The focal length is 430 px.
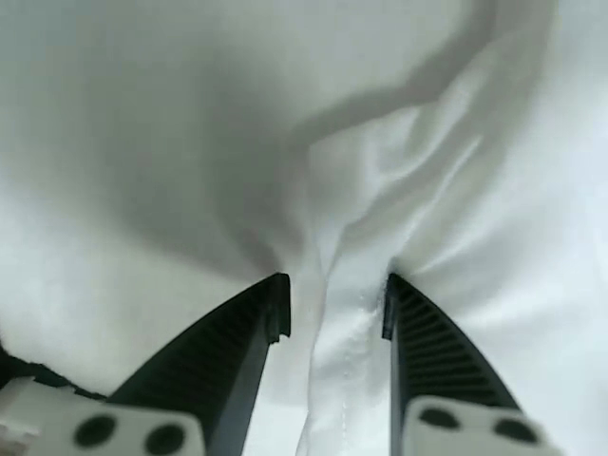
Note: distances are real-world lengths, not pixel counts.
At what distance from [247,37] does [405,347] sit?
7.8cm

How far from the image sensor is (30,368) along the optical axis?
152mm

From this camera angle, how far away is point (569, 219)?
115mm

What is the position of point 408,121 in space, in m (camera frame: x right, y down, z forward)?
(0.024, -0.027, 0.108)

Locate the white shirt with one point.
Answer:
(342, 380)

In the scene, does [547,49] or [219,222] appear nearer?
[547,49]

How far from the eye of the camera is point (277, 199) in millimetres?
120

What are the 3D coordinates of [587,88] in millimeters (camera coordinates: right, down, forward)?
(63, -32, 99)

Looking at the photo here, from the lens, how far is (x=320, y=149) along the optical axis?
113 mm

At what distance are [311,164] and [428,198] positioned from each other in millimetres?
33

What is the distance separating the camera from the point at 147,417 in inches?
2.91

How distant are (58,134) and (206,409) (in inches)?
2.97

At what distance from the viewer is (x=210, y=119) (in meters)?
0.105

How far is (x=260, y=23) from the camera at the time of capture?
9.2cm

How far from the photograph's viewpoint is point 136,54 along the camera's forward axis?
0.096m

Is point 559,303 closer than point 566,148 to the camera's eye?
No
